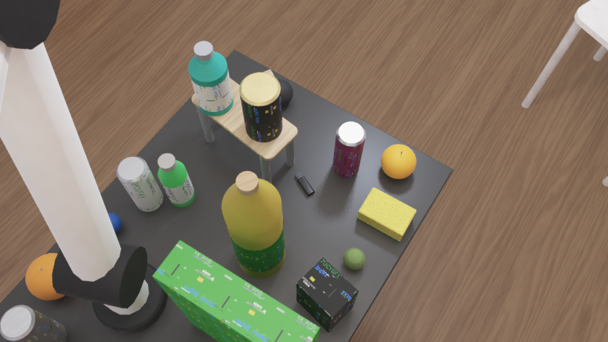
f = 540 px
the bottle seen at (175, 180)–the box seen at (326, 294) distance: 0.332m.
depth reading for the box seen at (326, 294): 0.855m.
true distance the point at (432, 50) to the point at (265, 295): 1.626m.
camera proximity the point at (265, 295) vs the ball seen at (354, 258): The point at (265, 295).
